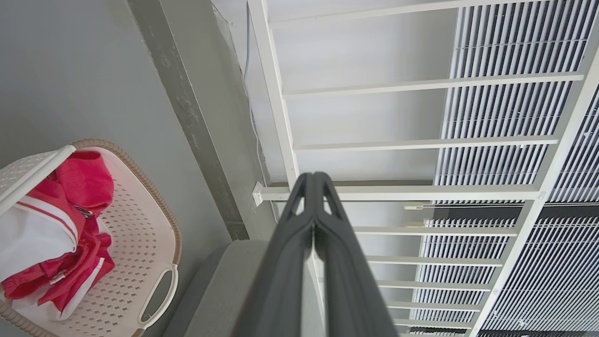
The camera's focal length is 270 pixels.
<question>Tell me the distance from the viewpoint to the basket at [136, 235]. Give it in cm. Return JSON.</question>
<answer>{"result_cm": 49.9}</answer>
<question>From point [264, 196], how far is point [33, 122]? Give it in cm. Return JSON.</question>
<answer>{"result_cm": 72.5}</answer>
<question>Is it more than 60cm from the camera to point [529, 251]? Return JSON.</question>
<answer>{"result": true}</answer>
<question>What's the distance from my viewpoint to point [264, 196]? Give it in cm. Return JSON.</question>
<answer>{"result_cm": 103.4}</answer>
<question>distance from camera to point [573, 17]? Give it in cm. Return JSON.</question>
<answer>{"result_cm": 57.7}</answer>
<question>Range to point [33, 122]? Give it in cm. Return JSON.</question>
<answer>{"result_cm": 38.2}</answer>
